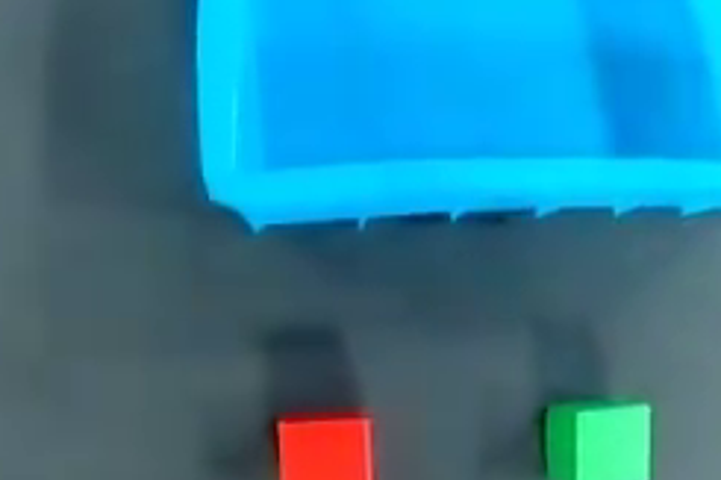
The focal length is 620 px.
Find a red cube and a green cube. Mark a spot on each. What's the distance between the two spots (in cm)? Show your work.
Red cube: at (322, 449), depth ≈ 19.3 cm
Green cube: at (595, 437), depth ≈ 19.2 cm
Offset across the image ≈ 9.3 cm
Depth offset = 19.3 - 19.2 = 0.1 cm
Distance = √(offset across the image² + depth offset²) = √(9.3² + 0.1²) = 9.3 cm
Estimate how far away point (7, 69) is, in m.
0.229
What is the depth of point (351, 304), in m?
0.223
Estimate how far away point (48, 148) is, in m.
0.227
